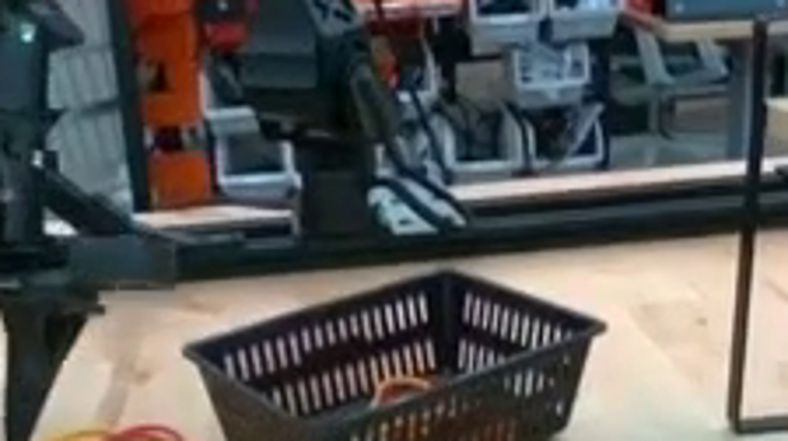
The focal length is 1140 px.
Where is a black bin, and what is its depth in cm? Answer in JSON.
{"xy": [453, 330], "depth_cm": 57.2}
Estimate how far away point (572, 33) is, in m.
2.275
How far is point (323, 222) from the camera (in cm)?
76.0
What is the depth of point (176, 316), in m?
0.695
